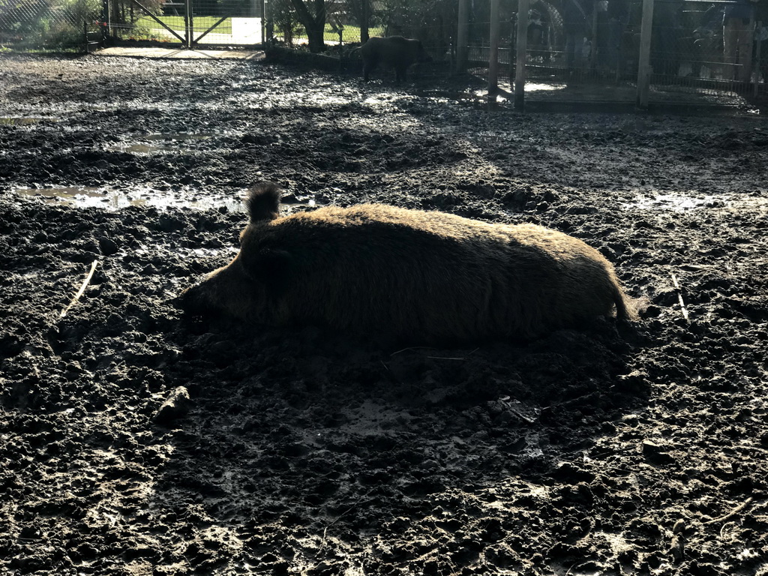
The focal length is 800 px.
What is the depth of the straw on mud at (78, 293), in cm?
527.7
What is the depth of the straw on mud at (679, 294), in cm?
518.4
